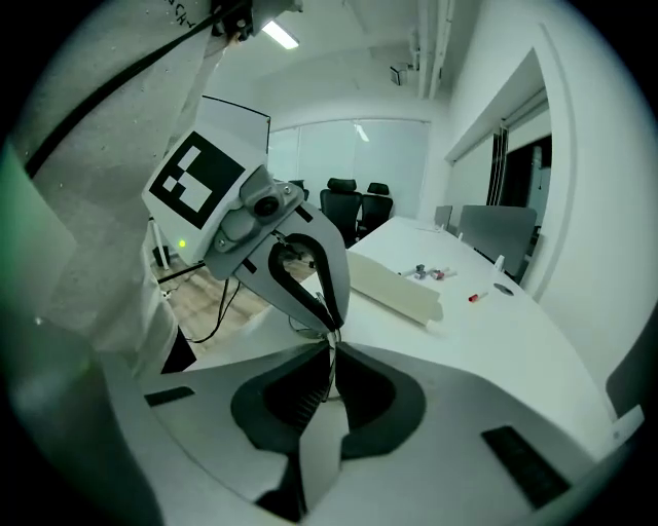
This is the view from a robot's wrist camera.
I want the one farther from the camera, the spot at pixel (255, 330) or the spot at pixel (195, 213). the spot at pixel (255, 330)
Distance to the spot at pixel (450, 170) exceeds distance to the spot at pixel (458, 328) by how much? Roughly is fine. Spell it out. one hundred sixty-nine centimetres
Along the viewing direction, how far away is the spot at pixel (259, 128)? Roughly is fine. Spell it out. one hundred sixteen centimetres
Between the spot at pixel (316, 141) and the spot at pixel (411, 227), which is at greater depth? the spot at pixel (316, 141)
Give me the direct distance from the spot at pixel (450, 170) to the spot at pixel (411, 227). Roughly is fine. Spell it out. one hundred eighty-five centimetres
